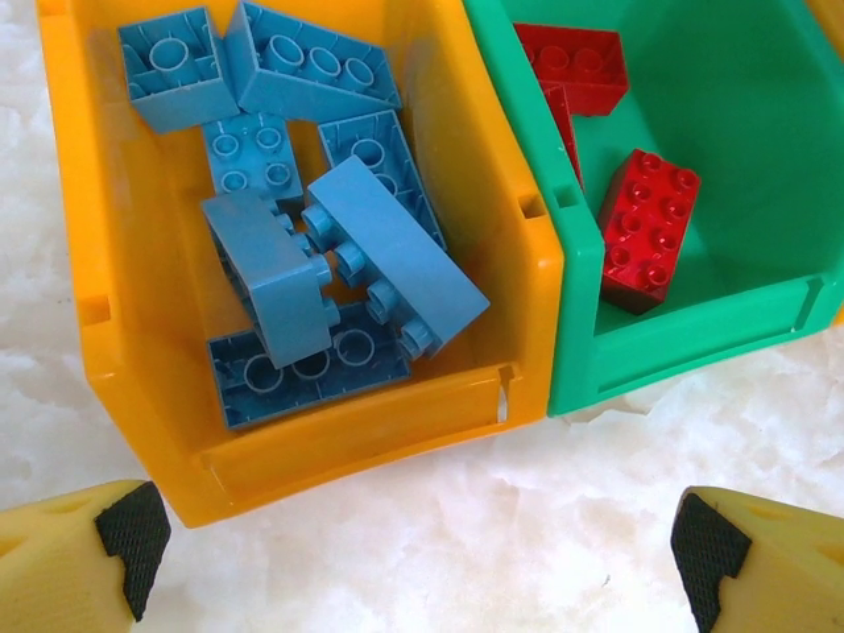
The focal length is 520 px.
**To guide a person at the camera from the red lego located at x=652, y=197 to the blue brick located at x=297, y=69, do I say go left or right?**
Left

**If a conveyor moved the blue brick located at x=297, y=69 sideways until it reached the gripper, would it carry the blue brick located at x=297, y=69 left or right in the camera image?**
Right

**If the photo were mistakenly rotated 180 degrees and then flipped left-to-right, which side of centre would the red lego located at x=652, y=197 be on, left or right?**
Right

